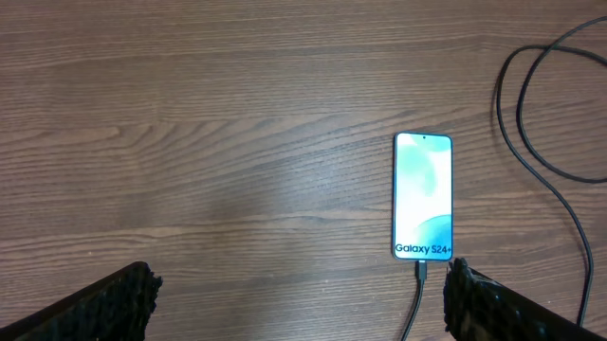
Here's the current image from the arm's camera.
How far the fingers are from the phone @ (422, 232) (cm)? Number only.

32.0

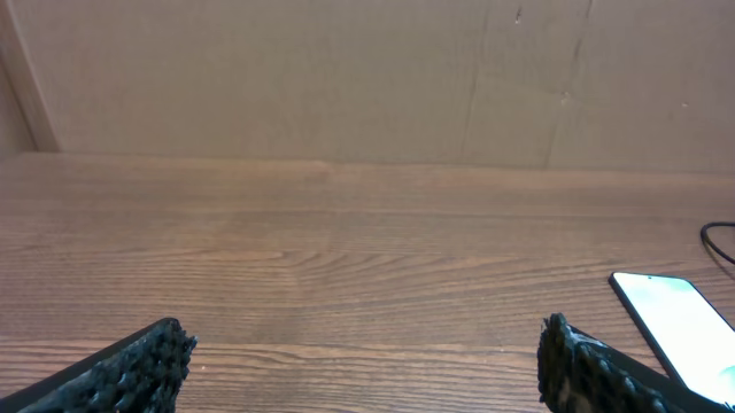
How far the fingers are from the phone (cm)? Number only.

35.6

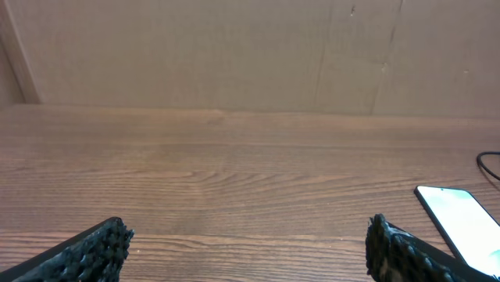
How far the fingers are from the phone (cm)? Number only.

35.6

